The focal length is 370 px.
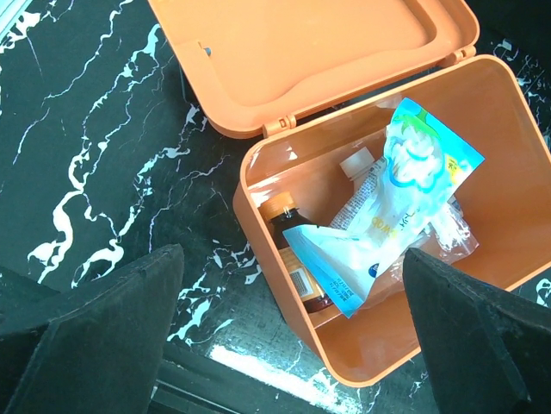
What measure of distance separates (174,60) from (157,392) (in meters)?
0.288

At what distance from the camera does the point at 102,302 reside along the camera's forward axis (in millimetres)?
91

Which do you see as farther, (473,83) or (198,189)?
(198,189)

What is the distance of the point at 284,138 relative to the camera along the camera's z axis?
226 mm

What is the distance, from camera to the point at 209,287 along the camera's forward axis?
12.77 inches

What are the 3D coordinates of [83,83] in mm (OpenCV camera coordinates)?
(-164, -105, 326)

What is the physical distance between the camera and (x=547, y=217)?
10.77 inches

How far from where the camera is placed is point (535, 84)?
420 mm

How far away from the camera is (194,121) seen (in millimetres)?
340

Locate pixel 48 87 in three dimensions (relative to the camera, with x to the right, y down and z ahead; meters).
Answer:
(-0.189, -0.100, 0.321)

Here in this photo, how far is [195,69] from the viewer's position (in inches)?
9.54

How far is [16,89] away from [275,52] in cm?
21.7

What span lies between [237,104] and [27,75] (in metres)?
0.201

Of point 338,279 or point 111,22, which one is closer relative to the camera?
point 338,279

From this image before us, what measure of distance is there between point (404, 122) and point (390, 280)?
0.459ft

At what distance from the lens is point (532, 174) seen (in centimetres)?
27.4

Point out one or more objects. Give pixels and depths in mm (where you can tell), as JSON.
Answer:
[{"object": "brown bottle", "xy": [301, 278]}, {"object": "medicine kit", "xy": [524, 207], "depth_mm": 291}, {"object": "crumpled clear wrapper", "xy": [451, 236]}, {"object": "blue-and-white sachet", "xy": [404, 198], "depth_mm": 265}]

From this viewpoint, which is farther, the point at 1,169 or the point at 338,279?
the point at 1,169
